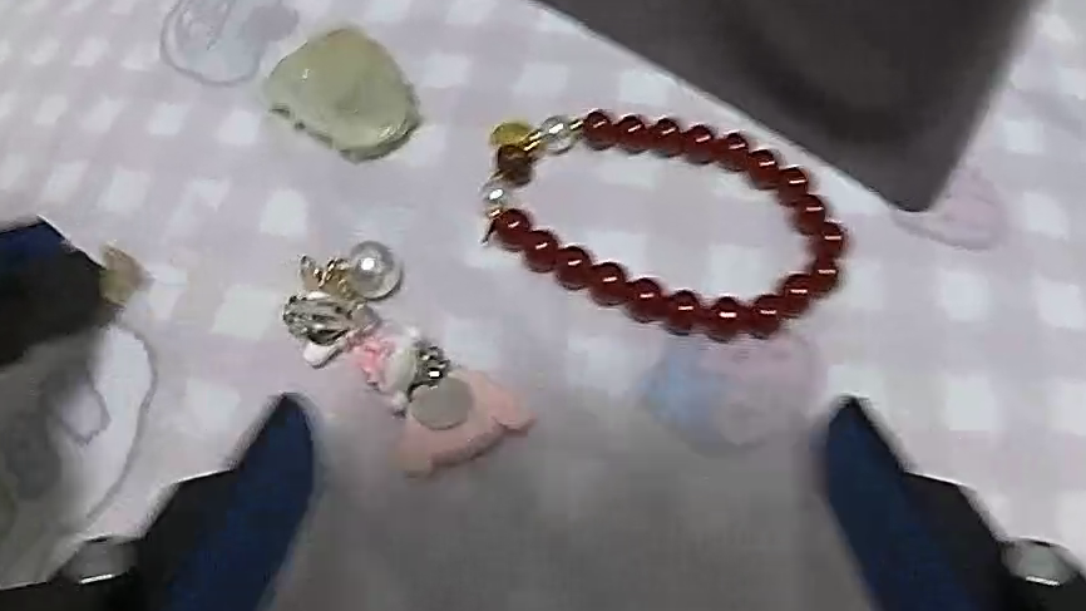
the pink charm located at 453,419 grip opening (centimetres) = 1.4
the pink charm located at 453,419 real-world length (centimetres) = 2.2
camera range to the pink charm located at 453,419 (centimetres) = 13.1
